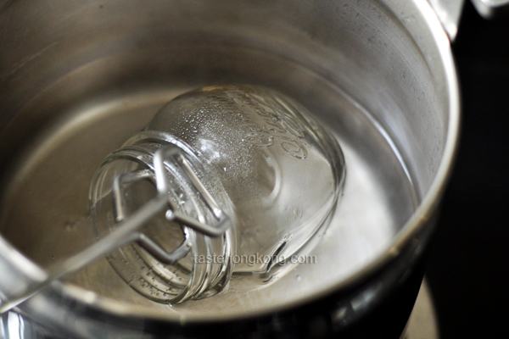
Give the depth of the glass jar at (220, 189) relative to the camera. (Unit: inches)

Roughly 12.0 inches.

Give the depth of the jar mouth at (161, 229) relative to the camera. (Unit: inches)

Roughly 12.8 inches.

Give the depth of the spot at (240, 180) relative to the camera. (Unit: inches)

Roughly 12.1 inches.

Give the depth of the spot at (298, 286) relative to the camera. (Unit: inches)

Roughly 13.1 inches.

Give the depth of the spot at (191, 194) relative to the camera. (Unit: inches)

Roughly 11.8 inches.

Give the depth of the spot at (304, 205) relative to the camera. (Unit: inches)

Roughly 12.4 inches.

